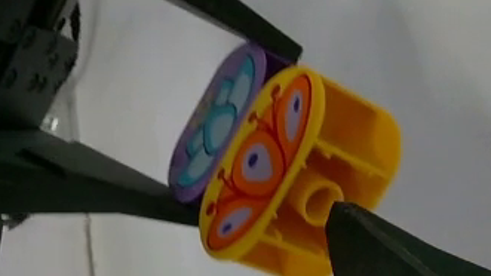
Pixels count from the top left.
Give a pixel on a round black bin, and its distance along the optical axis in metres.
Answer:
The camera can't see the round black bin from here.
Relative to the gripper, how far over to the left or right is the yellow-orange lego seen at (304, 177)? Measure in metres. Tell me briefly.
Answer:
Roughly 0.039 m right.
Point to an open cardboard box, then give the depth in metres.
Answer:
The camera can't see the open cardboard box from here.
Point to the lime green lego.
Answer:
There isn't a lime green lego in this view.
